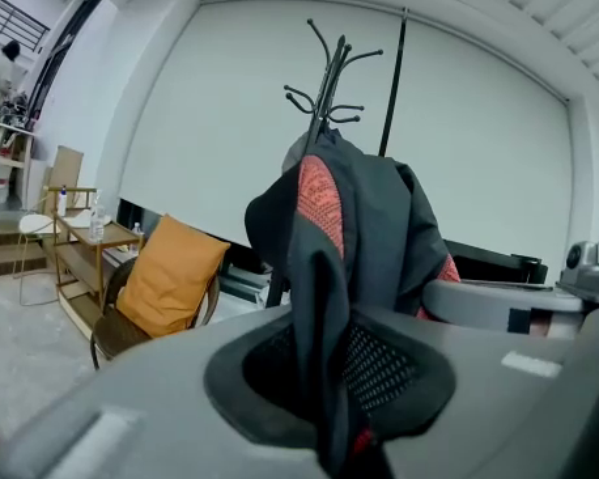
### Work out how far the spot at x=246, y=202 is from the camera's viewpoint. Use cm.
107.4 centimeters

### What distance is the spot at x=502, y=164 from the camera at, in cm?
80.2 centimeters

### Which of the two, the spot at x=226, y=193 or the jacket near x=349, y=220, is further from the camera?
the spot at x=226, y=193

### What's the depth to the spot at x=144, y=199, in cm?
119.1 centimeters

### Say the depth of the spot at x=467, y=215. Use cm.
88.3 centimeters

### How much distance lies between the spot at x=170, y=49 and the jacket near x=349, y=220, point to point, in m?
2.051 meters

